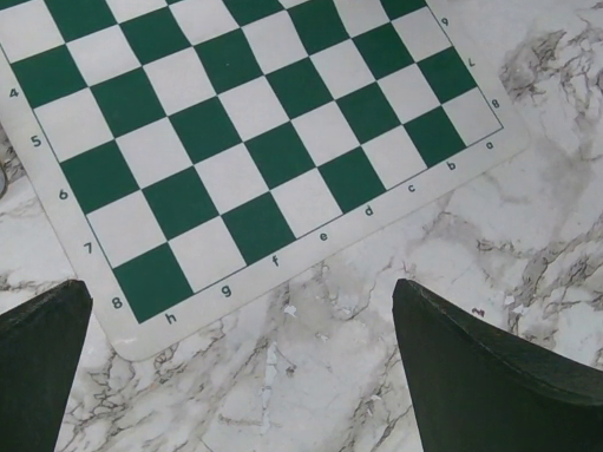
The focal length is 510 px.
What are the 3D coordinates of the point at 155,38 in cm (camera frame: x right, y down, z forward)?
(-9.9, -12.7, 33.9)

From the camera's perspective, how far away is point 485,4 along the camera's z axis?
419mm

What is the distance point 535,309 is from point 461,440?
0.983 ft

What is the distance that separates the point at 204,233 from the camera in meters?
0.320

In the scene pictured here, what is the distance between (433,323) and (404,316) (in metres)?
0.023

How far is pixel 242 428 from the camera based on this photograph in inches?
11.89

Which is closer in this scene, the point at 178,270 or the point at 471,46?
the point at 178,270

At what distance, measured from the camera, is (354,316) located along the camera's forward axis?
1.098 ft

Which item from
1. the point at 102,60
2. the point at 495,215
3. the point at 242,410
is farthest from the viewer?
the point at 495,215

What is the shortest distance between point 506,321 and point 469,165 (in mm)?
113

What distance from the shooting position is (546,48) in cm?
42.5

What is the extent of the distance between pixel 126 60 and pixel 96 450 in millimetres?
241

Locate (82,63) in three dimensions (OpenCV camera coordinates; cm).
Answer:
(-14.3, -10.6, 32.2)

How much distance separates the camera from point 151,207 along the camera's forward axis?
315 millimetres

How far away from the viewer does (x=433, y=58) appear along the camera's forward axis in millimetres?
393

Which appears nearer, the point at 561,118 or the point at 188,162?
the point at 188,162

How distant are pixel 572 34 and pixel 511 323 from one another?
249mm

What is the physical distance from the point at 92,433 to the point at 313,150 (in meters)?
0.222

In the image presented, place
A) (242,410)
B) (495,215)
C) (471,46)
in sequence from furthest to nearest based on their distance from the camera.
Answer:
(471,46) > (495,215) > (242,410)

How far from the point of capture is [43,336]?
0.369 feet

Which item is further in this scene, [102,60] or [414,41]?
[414,41]

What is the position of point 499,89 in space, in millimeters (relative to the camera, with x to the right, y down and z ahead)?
(151, -105, 402)

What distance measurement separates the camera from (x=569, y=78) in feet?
1.392
